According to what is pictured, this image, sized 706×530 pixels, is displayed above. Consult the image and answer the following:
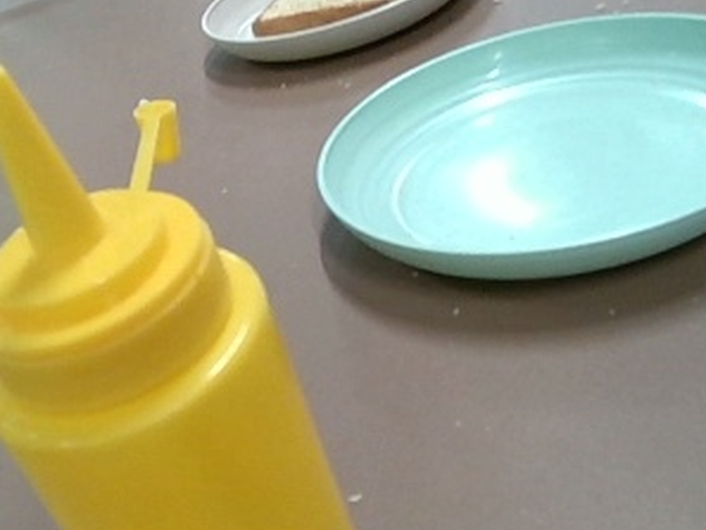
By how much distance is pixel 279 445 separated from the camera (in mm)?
146

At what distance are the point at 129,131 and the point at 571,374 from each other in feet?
1.236

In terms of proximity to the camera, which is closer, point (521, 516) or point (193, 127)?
point (521, 516)

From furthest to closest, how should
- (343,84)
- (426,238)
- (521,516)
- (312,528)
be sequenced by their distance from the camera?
(343,84) → (426,238) → (521,516) → (312,528)

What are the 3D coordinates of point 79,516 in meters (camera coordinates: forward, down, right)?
(0.135, 0.038, -0.042)

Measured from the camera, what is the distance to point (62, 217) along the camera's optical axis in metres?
0.125

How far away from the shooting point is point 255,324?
0.139 meters

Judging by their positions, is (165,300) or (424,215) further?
(424,215)

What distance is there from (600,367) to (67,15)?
73.9 cm

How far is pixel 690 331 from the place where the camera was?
312mm

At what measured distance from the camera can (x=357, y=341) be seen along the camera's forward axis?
350 mm

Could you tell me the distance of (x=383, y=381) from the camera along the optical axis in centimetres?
32.7

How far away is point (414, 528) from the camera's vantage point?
27.0 cm

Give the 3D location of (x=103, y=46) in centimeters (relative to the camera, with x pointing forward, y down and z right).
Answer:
(77.0, -18.6, -21.3)

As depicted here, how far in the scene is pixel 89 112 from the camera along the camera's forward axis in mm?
644

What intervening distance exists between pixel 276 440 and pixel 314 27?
0.518 metres

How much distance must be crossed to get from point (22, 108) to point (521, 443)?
8.18 inches
